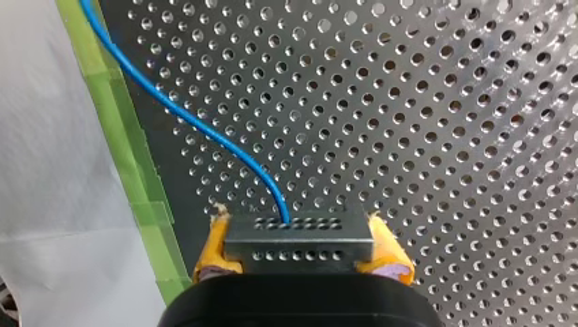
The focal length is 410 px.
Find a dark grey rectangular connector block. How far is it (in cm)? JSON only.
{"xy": [318, 244], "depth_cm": 10.9}
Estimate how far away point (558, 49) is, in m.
0.277
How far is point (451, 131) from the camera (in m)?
0.314
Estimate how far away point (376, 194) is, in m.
0.347
